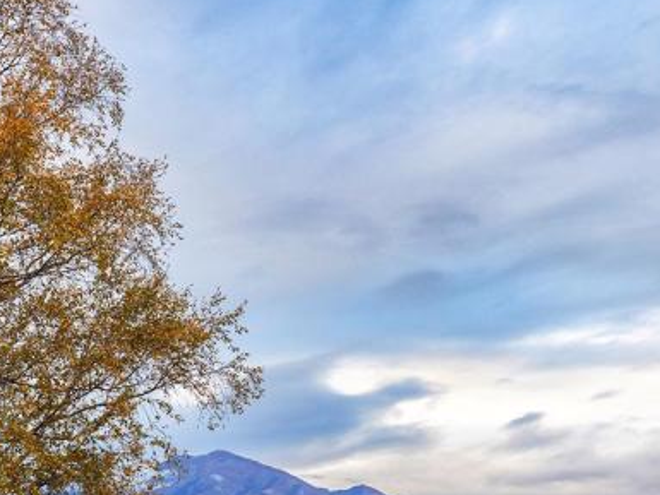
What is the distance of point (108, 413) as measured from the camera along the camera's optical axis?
1475 centimetres

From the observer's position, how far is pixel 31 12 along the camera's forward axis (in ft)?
55.5

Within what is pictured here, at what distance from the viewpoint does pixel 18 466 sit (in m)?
13.3

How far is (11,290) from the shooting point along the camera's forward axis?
1466 centimetres

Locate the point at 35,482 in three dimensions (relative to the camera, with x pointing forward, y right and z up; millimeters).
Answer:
(13814, -3658, -2909)

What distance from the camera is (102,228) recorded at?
605 inches

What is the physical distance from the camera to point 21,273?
14757 mm

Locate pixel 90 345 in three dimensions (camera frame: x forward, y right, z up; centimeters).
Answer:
(1465, -312, -127)

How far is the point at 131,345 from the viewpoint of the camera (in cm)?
1489

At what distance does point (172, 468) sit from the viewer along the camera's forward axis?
15210 mm

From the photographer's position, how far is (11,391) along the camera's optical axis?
1415 cm

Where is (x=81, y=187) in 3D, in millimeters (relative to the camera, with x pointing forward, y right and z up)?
(15477, -3387, 810)
